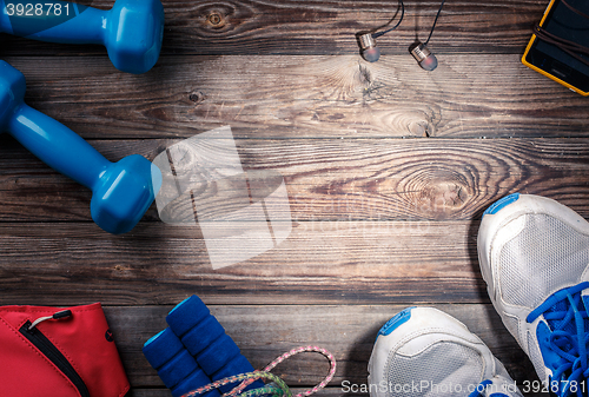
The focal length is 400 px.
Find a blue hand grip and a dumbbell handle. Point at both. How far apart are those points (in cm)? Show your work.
Blue hand grip: at (209, 342), depth ≈ 47.2 cm
Dumbbell handle: at (58, 145), depth ≈ 44.2 cm
Difference across the image ≈ 27.8 cm
Depth difference = 47.2 - 44.2 = 3.0 cm
Straight-line distance = √(difference across the image² + depth difference²) = √(27.8² + 3.0²) = 28.0 cm
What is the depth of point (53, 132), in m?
0.447
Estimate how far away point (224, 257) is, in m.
0.515
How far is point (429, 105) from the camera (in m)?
0.513
